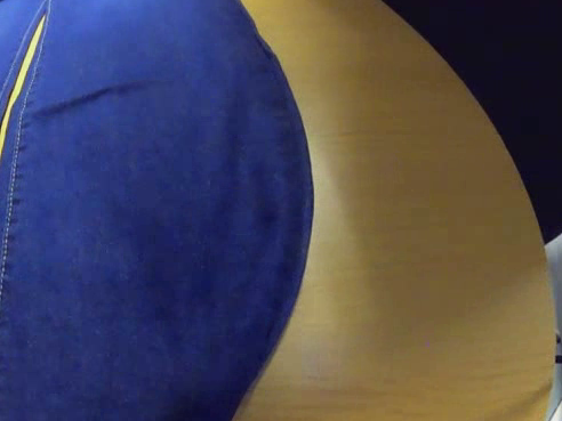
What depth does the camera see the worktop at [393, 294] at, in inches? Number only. 5.8
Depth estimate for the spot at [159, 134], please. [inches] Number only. 7.1
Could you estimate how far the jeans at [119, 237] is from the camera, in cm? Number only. 15.4
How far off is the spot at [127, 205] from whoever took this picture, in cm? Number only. 16.1
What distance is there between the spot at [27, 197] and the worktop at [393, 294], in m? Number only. 0.191
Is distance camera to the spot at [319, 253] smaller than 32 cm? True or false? true
